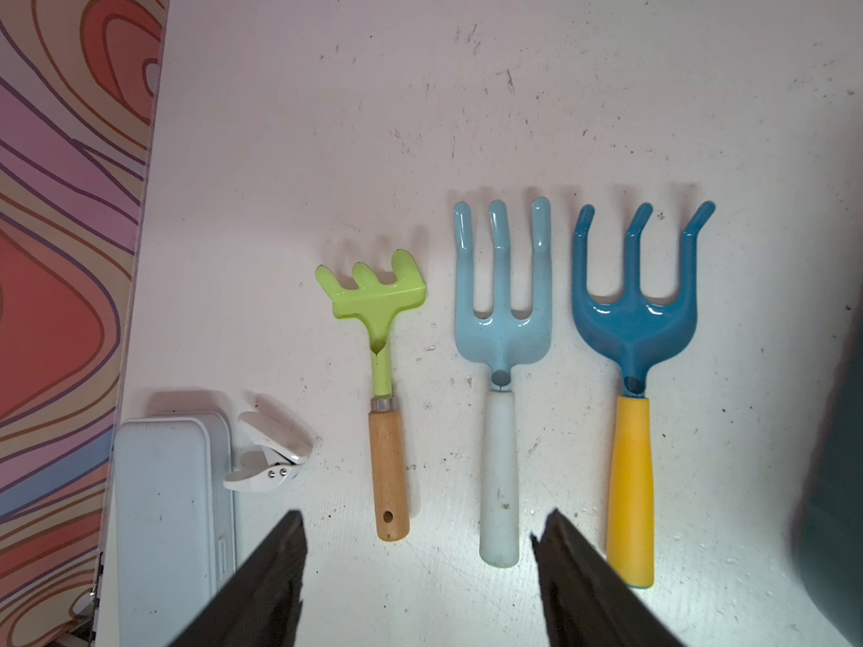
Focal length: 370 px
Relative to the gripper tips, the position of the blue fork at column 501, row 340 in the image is higher.
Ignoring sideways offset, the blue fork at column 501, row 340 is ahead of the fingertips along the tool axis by 15 centimeters.
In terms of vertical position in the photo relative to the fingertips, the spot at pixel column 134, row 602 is further down.
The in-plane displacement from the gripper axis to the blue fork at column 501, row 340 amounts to 5 centimeters right and 3 centimeters down.
